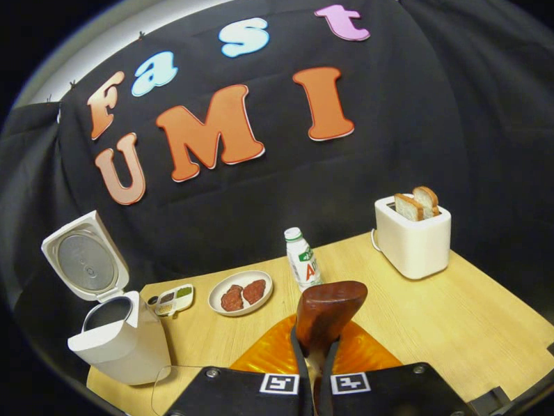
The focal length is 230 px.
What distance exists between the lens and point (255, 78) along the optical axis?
0.638m

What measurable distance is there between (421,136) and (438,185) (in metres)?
0.241

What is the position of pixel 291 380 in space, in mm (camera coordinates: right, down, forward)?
(2, 77, 62)

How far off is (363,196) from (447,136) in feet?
1.515

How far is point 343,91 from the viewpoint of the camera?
635 millimetres

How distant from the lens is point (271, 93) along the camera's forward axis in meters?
0.656

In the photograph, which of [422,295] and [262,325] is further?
[262,325]

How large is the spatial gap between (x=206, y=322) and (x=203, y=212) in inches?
18.16

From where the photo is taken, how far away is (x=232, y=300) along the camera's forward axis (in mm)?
545

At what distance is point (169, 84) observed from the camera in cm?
64.7

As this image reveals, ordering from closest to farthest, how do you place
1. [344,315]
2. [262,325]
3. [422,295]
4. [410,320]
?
[344,315] → [410,320] → [422,295] → [262,325]

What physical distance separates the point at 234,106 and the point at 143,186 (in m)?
0.506

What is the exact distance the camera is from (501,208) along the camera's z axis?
0.482m

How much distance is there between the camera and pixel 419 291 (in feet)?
1.157

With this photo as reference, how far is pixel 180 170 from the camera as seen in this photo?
76.1 centimetres

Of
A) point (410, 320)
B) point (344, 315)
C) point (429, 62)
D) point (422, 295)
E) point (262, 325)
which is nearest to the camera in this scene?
point (344, 315)

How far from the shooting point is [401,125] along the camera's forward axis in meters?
0.656

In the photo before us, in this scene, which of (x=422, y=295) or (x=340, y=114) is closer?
(x=422, y=295)

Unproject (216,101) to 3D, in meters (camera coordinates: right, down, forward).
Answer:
(-0.226, -0.417, 0.670)

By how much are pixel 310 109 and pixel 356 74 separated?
0.758 feet

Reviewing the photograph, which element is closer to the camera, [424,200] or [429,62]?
[424,200]

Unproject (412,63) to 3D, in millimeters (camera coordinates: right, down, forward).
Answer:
(478, -643, 546)

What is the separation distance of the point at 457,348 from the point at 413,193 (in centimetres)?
37.8
